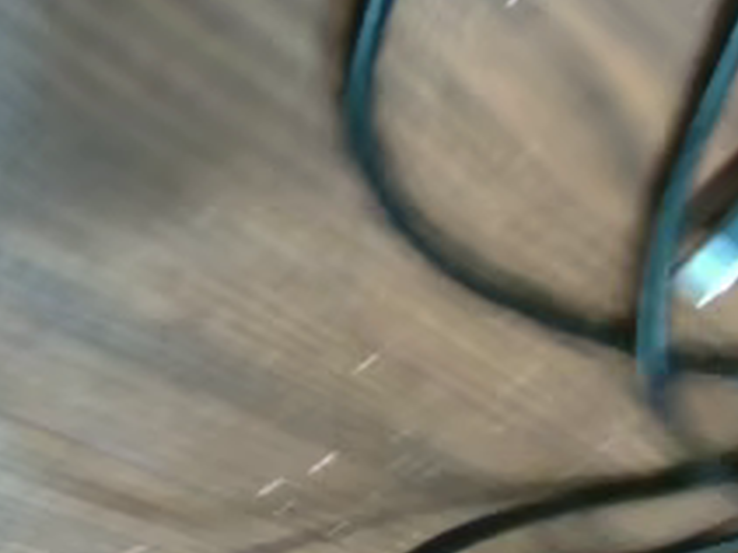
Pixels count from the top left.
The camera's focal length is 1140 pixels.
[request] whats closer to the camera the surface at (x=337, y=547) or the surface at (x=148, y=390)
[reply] the surface at (x=148, y=390)
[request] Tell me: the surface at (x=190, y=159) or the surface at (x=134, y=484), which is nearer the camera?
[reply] the surface at (x=190, y=159)
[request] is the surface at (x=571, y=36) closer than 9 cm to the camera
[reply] no
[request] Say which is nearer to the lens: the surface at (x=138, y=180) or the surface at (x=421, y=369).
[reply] the surface at (x=138, y=180)
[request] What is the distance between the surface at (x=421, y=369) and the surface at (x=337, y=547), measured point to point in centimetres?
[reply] 4.6 cm
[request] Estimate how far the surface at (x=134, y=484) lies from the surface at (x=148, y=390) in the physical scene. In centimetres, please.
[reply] 2.2 cm
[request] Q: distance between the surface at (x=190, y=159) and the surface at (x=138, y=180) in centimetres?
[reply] 0.8 cm
